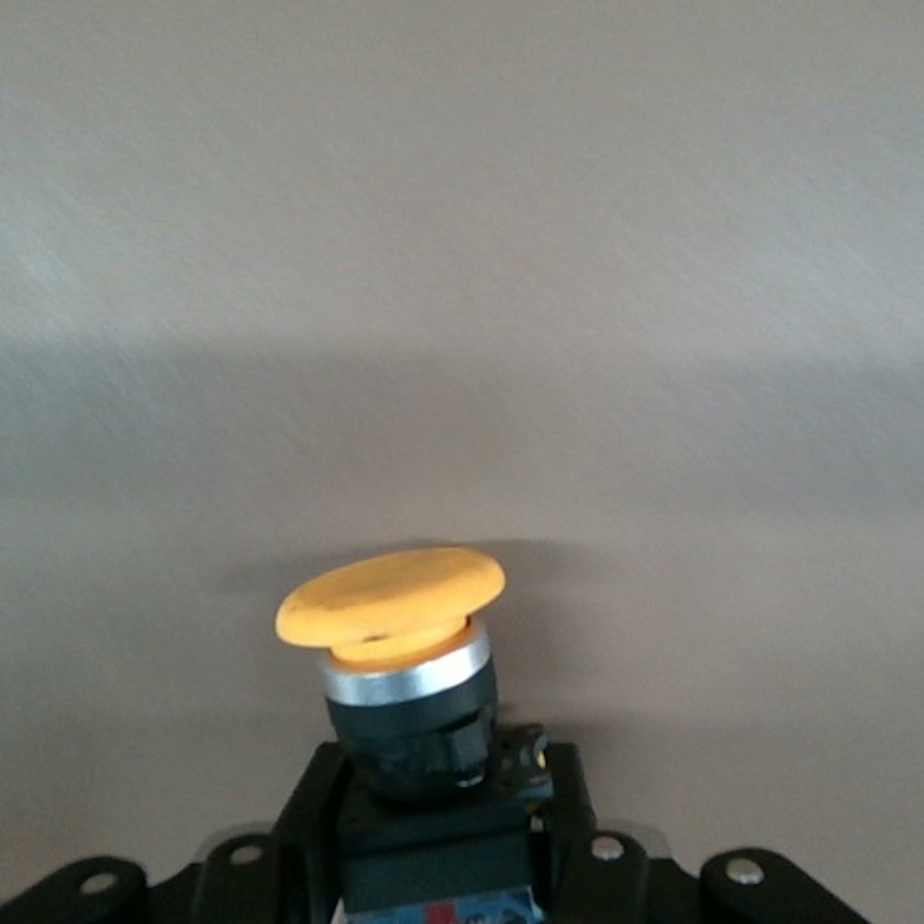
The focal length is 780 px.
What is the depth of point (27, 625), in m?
0.159
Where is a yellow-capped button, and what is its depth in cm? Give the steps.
Position in the image: (393, 600)
Opposite edges: (291, 644), (504, 572)
Apparent size = sqrt((504 - 291)**2 + (644 - 572)**2) = 225 px
Physical size ~ 3.6 cm
Depth = focal length * physical size / apparent size = 780 * 3.6 / 225 = 12.5 cm
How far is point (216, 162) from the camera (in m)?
0.144
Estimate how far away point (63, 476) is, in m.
0.154
